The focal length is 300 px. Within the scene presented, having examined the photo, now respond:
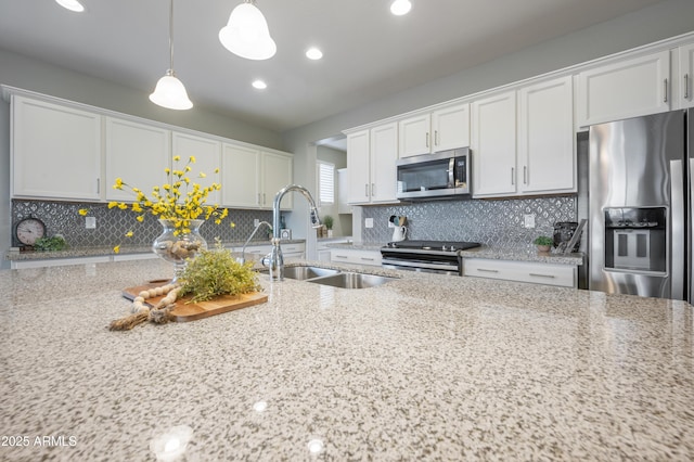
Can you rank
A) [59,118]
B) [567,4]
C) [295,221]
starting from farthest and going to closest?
[295,221] > [59,118] > [567,4]

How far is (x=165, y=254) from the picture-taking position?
1135 mm

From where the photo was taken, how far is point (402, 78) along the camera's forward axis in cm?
332

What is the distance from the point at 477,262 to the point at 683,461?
237 centimetres

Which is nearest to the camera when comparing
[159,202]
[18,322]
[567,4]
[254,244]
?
[18,322]

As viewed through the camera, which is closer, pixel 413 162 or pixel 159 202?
pixel 159 202

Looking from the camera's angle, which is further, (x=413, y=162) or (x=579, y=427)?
(x=413, y=162)

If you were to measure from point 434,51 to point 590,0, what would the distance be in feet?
3.68

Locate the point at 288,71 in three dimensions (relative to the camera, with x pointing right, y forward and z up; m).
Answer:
(-0.60, 3.13, 1.64)

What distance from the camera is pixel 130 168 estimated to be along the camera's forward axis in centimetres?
317

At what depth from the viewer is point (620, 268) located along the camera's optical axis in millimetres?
1943

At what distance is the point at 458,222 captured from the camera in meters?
3.26

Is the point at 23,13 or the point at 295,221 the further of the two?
the point at 295,221

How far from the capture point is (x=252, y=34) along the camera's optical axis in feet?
4.41

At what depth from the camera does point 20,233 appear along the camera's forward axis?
277cm

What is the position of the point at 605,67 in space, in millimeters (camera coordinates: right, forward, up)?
(1869, 2201, 1180)

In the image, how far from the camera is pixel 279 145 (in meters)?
5.09

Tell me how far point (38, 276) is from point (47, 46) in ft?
7.95

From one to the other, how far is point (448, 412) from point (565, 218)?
2865 mm

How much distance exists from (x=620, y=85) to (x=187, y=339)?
3000 mm

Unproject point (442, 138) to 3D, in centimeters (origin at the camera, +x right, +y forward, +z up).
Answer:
(95, 302, 92)

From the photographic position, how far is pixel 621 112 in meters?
2.13

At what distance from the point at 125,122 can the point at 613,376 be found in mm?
4029
